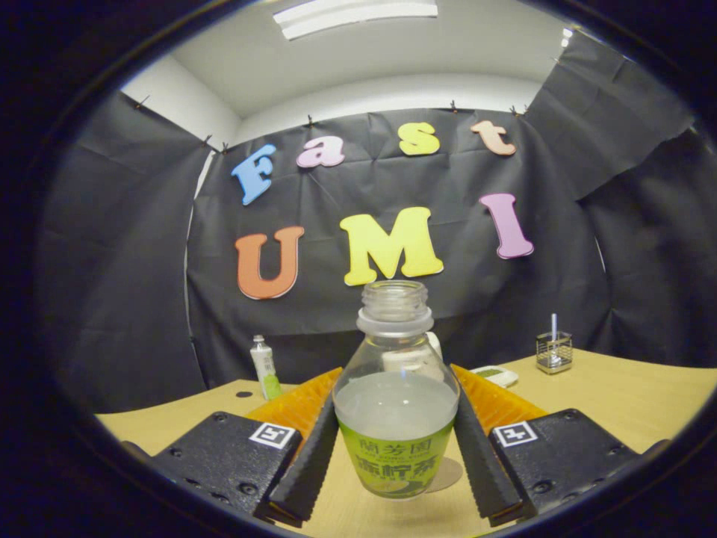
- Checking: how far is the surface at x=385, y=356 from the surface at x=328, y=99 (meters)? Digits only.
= 1.720
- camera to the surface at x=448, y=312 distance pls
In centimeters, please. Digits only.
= 70.6
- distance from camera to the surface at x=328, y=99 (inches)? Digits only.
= 46.3
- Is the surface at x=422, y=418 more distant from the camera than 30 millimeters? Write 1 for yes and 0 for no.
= 1
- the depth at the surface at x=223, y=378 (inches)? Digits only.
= 30.2
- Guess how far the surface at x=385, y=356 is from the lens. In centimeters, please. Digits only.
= 9.4
